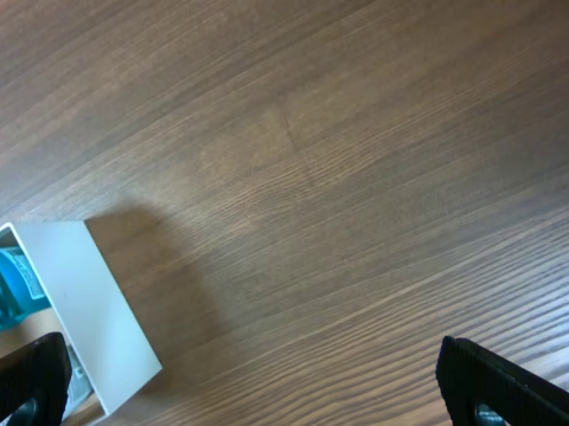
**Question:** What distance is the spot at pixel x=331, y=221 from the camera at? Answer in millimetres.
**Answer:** ~383 millimeters

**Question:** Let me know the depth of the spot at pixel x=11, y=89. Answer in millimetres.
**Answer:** ~427 millimeters

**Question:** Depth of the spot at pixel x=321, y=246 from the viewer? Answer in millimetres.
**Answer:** ~384 millimeters

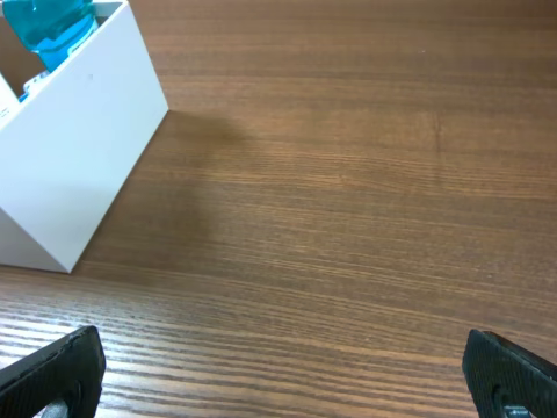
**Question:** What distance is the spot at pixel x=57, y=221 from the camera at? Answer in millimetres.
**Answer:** ~246 millimeters

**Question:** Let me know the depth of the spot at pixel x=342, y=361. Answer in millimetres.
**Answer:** ~207 millimeters

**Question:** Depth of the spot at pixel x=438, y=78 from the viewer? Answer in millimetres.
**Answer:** ~365 millimeters

